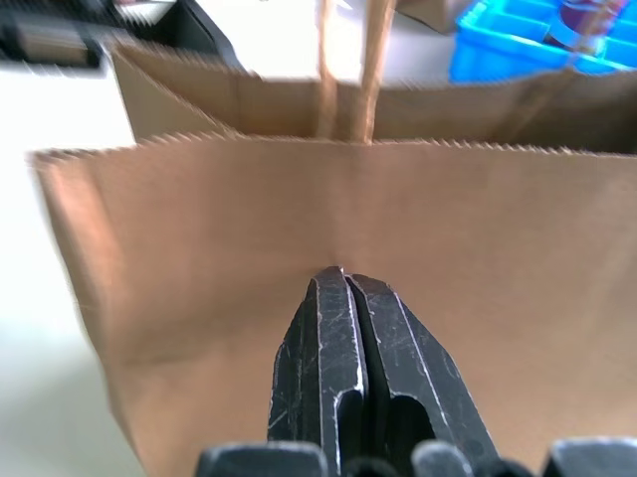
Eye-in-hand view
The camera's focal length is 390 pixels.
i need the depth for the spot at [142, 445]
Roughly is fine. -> Seen from the camera, the spot at [142, 445] lies at a depth of 5 in.
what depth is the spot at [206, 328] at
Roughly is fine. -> In camera coordinates, the spot at [206, 328] has a depth of 4 in.
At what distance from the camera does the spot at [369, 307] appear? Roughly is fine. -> The spot at [369, 307] has a depth from the camera of 3 in.
